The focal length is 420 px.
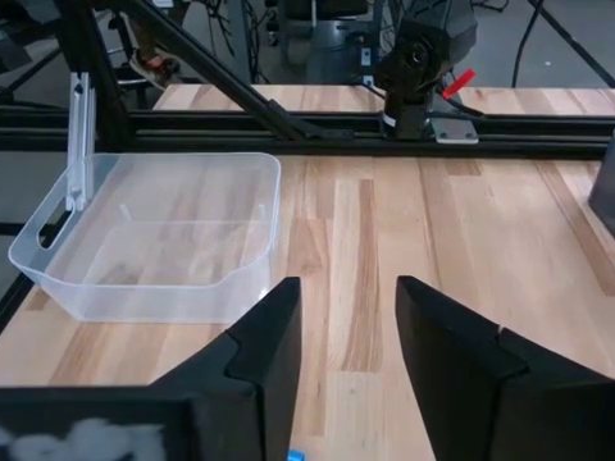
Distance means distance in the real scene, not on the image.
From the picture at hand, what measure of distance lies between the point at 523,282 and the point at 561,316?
4.2 centimetres

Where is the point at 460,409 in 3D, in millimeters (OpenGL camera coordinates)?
(27, -31, -71)

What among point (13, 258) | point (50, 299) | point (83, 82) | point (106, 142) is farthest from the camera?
point (106, 142)

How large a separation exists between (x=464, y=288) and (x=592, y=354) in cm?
10.7

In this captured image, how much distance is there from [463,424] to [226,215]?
39.6 centimetres

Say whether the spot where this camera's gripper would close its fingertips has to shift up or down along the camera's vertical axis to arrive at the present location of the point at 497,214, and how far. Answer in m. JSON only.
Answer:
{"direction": "up", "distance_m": 0.034}

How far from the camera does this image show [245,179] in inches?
19.26

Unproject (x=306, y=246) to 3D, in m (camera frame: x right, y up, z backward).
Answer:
(0.000, -0.016, -0.411)

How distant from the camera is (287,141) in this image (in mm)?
511

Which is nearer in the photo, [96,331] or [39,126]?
[96,331]

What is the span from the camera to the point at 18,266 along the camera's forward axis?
30.7cm

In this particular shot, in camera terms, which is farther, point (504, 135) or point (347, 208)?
point (504, 135)

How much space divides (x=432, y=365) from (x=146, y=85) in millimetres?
2491

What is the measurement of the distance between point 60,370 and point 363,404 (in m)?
0.234

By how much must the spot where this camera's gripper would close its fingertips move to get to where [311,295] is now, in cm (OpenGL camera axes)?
(-0.9, -3.9, -26.0)

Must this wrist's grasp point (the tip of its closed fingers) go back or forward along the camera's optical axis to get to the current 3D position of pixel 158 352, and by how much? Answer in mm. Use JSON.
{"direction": "forward", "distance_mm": 226}

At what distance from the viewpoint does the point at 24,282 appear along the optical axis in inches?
15.35

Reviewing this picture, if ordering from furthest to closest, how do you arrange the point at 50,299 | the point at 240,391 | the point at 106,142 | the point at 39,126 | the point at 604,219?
1. the point at 39,126
2. the point at 106,142
3. the point at 604,219
4. the point at 50,299
5. the point at 240,391

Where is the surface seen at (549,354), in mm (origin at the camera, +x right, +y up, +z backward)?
(38, -20, -65)

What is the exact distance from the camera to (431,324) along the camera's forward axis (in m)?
0.082

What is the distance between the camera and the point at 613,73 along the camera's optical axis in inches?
97.16

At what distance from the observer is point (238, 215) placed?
447 millimetres

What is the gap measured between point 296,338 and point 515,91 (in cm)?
65.8

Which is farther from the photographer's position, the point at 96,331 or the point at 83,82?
the point at 83,82

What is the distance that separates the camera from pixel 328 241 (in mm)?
416

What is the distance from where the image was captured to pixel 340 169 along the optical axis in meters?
0.498

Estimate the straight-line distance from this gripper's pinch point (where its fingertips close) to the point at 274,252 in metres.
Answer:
0.301
